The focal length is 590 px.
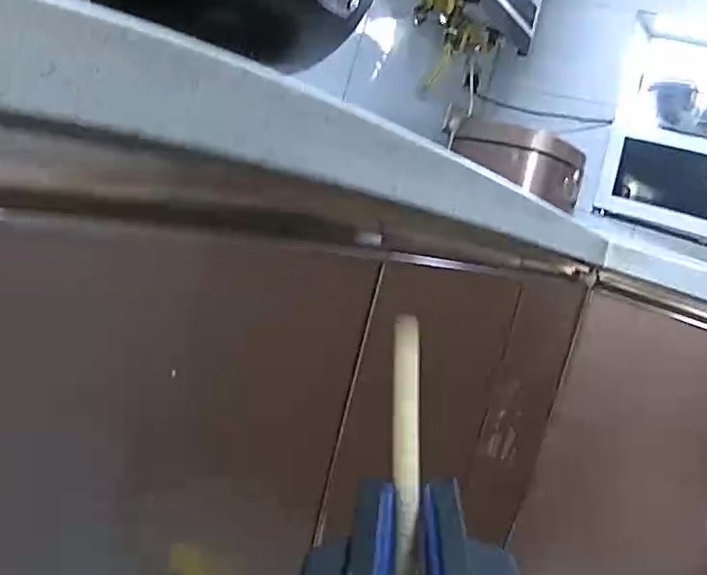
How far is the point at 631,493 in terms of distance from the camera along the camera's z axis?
0.837 meters

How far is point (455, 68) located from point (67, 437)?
1.410 metres

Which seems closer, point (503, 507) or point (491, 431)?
point (491, 431)

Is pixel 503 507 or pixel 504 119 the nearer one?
pixel 503 507

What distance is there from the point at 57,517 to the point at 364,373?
0.242m

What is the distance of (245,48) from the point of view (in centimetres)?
54.6

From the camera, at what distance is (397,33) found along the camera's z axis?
48.74 inches

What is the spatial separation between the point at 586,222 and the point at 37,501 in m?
1.445

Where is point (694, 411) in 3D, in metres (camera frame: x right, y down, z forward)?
(0.523, 0.185, 0.788)

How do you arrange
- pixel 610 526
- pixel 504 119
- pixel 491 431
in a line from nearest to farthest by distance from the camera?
pixel 491 431 → pixel 610 526 → pixel 504 119

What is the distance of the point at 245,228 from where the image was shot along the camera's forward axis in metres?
0.296

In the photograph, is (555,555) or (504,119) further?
(504,119)

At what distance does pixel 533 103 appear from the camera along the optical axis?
1506 millimetres

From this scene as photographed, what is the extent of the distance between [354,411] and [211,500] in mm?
137

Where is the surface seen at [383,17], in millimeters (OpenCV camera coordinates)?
(54, -587, 1191)

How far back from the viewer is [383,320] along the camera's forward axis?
1.400ft

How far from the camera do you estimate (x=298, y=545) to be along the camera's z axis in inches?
16.49

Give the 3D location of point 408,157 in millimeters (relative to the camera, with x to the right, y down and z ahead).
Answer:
(35, -85, 379)

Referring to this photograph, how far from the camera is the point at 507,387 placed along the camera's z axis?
0.706 meters

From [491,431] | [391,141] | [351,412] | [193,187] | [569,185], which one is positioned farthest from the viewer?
[569,185]

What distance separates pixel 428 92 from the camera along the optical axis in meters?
1.393

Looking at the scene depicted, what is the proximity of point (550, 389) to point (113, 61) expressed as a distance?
0.832 meters

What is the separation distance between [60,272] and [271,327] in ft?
0.456
